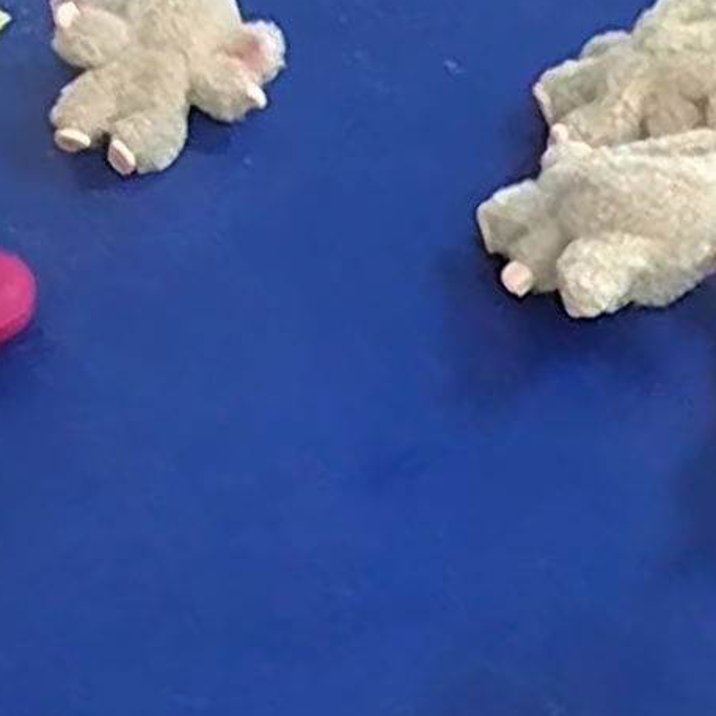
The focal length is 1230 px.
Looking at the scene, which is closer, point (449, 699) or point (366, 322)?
point (449, 699)

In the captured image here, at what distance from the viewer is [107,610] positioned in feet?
1.415

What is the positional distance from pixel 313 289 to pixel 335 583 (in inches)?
5.98

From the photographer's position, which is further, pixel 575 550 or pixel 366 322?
pixel 366 322

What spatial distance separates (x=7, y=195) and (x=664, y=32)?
1.052ft

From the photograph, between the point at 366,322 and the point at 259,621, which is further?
the point at 366,322

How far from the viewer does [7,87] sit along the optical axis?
25.73 inches

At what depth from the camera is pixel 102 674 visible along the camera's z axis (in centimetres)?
41.4

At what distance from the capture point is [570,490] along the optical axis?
46.6 centimetres

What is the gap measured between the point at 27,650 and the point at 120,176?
269mm

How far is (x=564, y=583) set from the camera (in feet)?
1.430

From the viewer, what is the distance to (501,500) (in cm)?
46.4

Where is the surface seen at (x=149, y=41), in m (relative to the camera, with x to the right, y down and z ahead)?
(-0.102, -0.155, 0.605)

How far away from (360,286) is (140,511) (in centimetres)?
15.0

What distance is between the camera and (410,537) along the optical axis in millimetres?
456

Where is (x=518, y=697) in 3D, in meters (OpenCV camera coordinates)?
(0.053, 0.112, 0.405)

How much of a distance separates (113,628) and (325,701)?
0.080m

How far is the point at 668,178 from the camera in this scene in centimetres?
48.5

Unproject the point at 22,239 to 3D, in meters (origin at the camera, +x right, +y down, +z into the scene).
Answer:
(-0.154, -0.054, 0.563)

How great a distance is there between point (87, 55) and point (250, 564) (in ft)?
0.945

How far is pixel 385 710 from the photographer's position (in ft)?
1.324
